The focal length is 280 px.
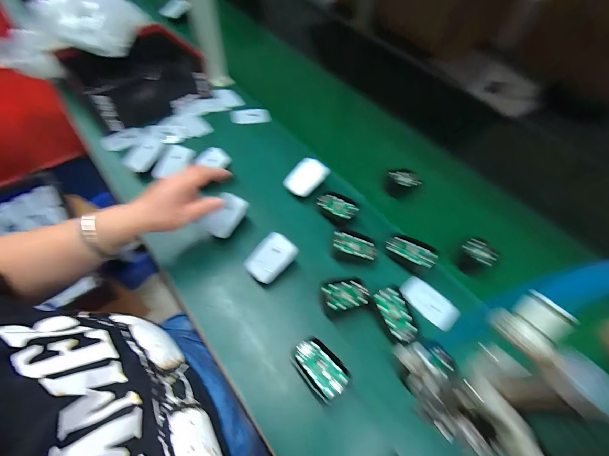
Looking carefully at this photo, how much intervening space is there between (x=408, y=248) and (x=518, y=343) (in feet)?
1.102

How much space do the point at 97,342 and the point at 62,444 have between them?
7.8cm

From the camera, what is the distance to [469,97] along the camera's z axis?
66.2 cm

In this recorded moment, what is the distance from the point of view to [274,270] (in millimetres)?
394

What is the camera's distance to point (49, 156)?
3.913 feet

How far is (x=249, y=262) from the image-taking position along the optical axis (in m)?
0.398

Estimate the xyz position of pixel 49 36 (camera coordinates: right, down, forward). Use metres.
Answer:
(-0.516, -0.388, 0.557)

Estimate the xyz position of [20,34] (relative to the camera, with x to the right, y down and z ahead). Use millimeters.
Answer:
(-566, -386, 549)

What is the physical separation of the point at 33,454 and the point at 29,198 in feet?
3.063

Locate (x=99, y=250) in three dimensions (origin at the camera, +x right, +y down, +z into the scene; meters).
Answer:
(-0.251, 0.028, 0.337)

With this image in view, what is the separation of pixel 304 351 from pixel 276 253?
0.137m

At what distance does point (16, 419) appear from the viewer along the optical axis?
0.162m

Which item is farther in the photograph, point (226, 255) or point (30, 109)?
point (30, 109)

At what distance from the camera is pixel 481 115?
675mm

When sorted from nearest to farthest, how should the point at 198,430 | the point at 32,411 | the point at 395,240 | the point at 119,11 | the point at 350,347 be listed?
the point at 32,411
the point at 198,430
the point at 350,347
the point at 395,240
the point at 119,11

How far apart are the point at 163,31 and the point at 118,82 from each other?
0.545 feet

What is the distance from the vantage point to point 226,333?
37.3 cm

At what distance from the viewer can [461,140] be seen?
2.406ft

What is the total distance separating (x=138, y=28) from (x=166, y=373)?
752mm

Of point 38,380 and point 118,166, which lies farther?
point 118,166

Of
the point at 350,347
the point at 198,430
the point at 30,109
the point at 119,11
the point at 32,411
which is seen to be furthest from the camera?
the point at 30,109

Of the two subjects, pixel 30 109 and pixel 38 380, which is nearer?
pixel 38 380

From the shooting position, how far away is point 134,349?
0.831 ft
